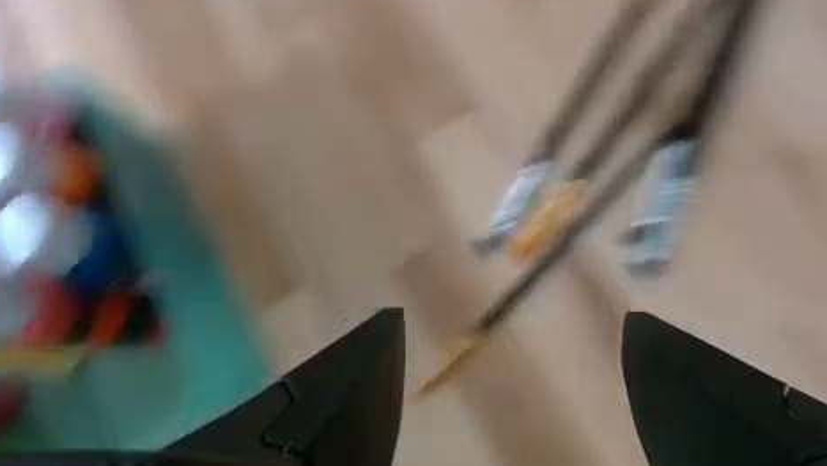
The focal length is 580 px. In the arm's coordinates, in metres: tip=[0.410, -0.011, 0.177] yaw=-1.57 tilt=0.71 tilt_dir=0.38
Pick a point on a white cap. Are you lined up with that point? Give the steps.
White cap: at (38, 234)
Where the gripper would land if lowered vertically: (598, 394)
Offset right in the image ≈ -0.199 m
Offset up in the image ≈ 0.057 m
Image right, in the arm's axes = (cos(yaw), sin(yaw)) = (cos(-1.57), sin(-1.57)) = (0.001, -1.000)
Image up, in the arm's axes = (-sin(yaw), cos(yaw)) = (1.000, 0.001)
Move = offset right · image right + offset up · image up = -0.199 · (0.001, -1.000) + 0.057 · (1.000, 0.001) = (0.057, 0.199) m
Target = tip + move = (0.410, -0.011) + (0.057, 0.199) = (0.467, 0.188) m
Length of the move = √(0.057² + 0.199²) = 0.207 m
Lined up (within 0.02 m)? 0.207 ≥ 0.02, so no
